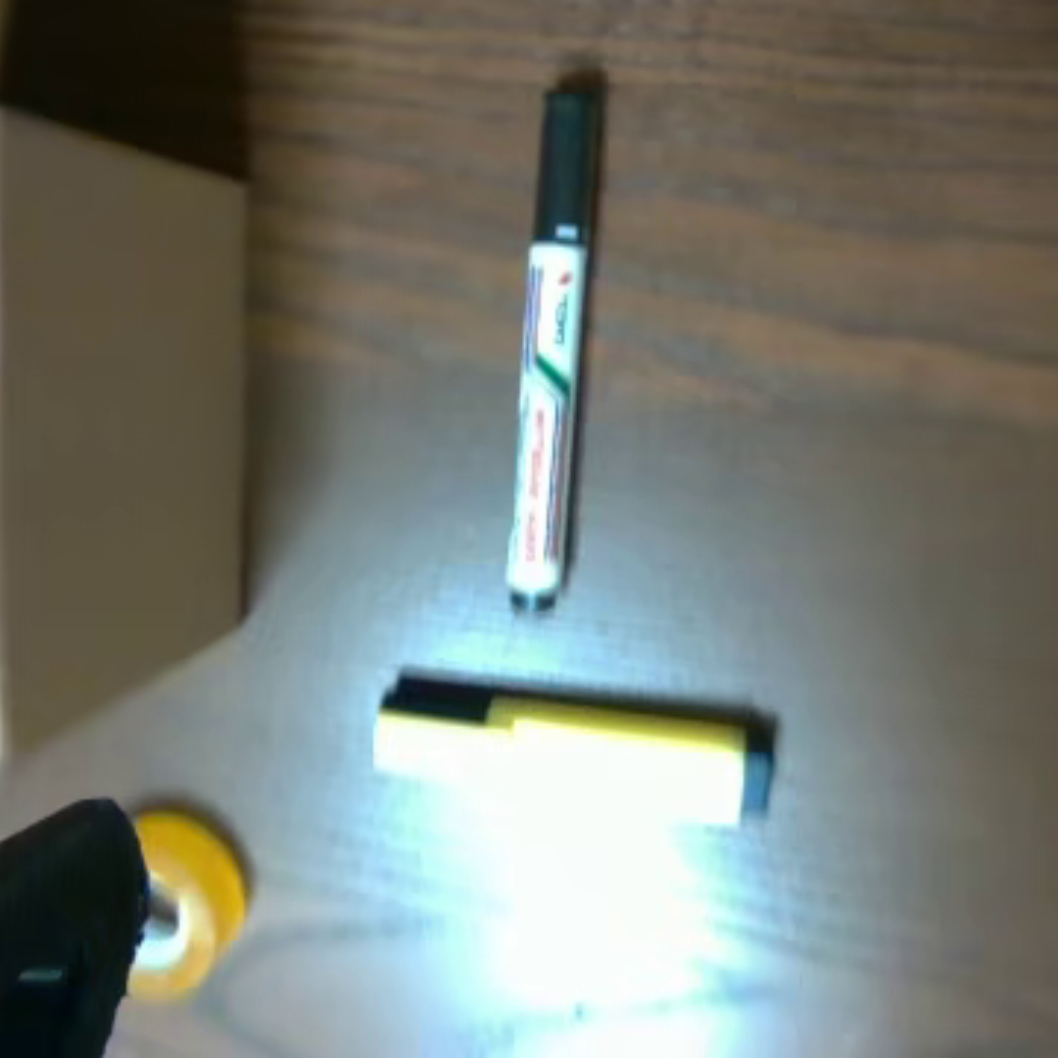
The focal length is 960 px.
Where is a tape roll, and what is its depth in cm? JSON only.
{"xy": [192, 865], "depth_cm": 30.9}
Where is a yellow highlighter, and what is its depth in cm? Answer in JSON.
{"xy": [662, 762], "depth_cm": 27.1}
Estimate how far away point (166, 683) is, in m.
0.31
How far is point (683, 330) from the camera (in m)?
0.26
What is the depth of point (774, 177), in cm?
24.6
